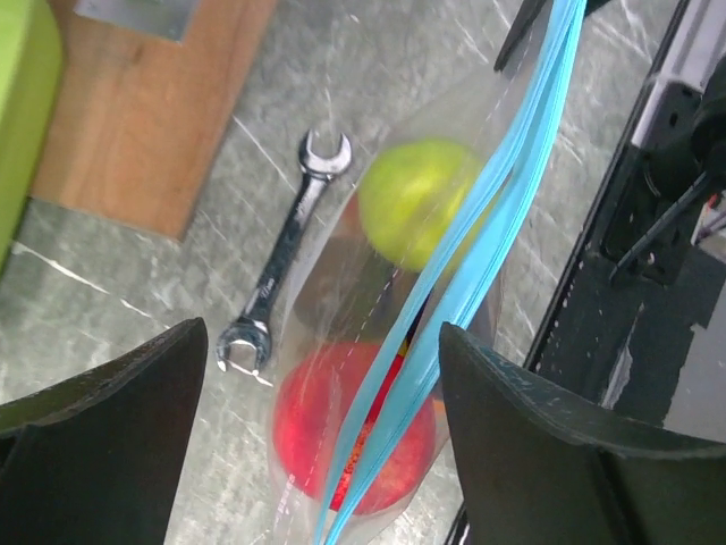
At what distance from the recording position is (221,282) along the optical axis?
40.2 centimetres

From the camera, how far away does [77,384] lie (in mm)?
91

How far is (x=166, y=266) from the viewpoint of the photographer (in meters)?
0.400

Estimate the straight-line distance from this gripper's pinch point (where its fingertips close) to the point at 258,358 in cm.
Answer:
25.6

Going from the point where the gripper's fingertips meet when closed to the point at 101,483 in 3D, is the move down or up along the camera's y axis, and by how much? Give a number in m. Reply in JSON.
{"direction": "down", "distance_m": 0.018}

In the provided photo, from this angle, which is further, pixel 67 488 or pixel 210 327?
pixel 210 327

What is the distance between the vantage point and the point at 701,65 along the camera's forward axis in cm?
50.2

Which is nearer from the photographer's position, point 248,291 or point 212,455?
point 212,455

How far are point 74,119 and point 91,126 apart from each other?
0.053ft

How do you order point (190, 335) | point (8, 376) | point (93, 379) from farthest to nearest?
point (8, 376) → point (190, 335) → point (93, 379)

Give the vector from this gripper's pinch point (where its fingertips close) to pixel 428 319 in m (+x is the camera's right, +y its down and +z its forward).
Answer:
(0.037, -0.001, 0.038)

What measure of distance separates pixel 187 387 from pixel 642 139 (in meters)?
0.486

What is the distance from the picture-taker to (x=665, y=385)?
1.372ft

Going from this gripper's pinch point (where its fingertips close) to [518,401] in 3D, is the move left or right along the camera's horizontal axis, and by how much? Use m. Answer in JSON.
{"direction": "right", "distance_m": 0.040}

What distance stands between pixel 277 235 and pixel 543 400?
348 mm

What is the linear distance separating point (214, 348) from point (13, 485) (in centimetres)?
34.1

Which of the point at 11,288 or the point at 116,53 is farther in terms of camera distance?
the point at 116,53

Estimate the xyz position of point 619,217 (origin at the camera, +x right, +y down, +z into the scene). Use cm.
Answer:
(22.9, -4.9, 44.4)

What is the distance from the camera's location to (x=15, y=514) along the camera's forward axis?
0.061 m

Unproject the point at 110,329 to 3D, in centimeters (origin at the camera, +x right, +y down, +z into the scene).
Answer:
(-20.3, 4.6, 38.4)

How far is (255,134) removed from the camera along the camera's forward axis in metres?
0.435

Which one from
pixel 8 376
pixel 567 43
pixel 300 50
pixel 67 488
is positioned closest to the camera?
pixel 67 488

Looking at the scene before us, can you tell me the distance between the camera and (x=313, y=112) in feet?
1.463

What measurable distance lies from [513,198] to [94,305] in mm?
347

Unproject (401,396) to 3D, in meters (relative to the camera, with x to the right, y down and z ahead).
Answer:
(0.014, 0.044, 0.176)

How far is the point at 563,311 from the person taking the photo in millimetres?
427

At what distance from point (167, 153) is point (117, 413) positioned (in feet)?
1.200
